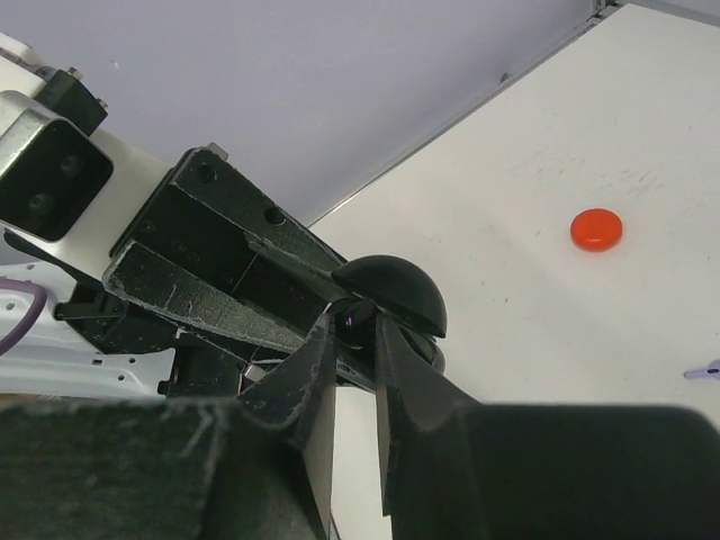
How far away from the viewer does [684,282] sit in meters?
0.406

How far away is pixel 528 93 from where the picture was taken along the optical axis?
0.628 meters

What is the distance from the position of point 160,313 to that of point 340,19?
1.792 ft

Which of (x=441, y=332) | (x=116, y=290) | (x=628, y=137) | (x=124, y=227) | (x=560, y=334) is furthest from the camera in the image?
(x=628, y=137)

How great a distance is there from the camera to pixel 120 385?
0.398 meters

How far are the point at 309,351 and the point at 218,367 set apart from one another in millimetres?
366

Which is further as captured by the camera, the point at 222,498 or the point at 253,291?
the point at 253,291

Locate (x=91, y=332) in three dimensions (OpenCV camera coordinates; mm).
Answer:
(-191, 42, 307)

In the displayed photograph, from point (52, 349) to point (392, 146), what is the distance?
56.8 cm

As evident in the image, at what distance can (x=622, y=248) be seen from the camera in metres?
0.449

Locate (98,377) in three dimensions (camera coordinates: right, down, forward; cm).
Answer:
(-23.8, 9.4, 39.3)

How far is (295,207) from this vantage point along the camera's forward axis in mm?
758

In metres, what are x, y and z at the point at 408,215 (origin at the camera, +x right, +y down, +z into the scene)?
(0.065, -0.079, 0.603)

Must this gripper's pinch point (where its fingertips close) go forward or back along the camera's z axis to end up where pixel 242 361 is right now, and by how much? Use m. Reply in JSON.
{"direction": "forward", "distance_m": 0.061}

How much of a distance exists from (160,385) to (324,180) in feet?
1.454

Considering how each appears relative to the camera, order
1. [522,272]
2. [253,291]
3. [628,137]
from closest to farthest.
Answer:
1. [253,291]
2. [522,272]
3. [628,137]

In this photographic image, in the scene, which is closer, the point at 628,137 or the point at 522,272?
the point at 522,272

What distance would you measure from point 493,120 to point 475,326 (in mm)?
325

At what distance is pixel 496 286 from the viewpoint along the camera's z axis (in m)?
0.488

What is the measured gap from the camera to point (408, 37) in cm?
63.5

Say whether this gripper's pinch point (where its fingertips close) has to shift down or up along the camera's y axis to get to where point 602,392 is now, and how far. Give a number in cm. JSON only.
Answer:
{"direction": "down", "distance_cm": 8.9}

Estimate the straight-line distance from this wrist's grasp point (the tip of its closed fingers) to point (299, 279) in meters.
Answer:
0.063

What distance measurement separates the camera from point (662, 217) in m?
0.448

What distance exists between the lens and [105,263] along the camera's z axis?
18.7cm

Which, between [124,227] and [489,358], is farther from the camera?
[489,358]

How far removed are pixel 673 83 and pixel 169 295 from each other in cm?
62.7

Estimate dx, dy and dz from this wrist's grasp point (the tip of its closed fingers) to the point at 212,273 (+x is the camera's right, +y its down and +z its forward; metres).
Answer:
(-0.067, -0.017, 0.049)
